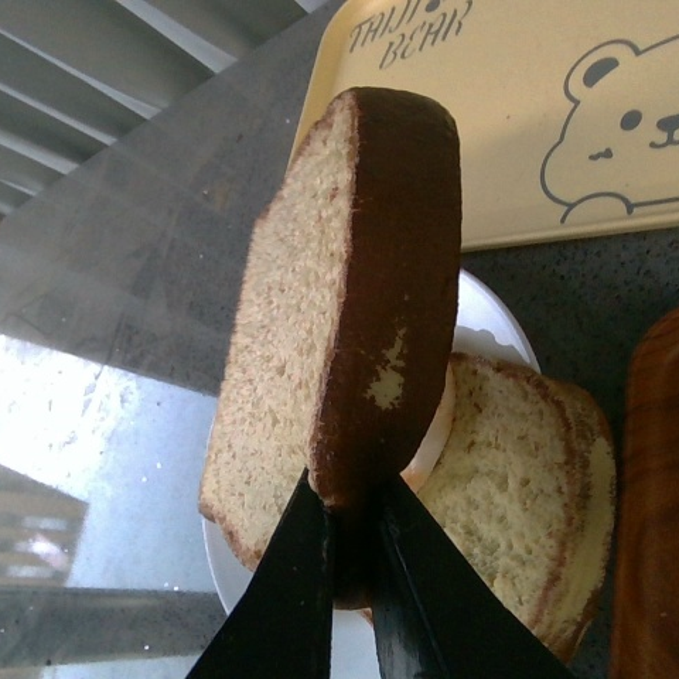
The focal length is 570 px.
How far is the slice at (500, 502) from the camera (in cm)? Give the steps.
True span ~ 5.4 cm
Endpoints: (427, 485), (611, 529)
Span in the image = sqrt((611 - 427)**2 + (529 - 485)**2) = 189 px
Distance = focal length * true span / span in the image = 570 * 5.4 / 189 = 16.3 cm
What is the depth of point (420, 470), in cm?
18.0
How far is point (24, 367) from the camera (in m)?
0.73
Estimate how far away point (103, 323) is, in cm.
58.8
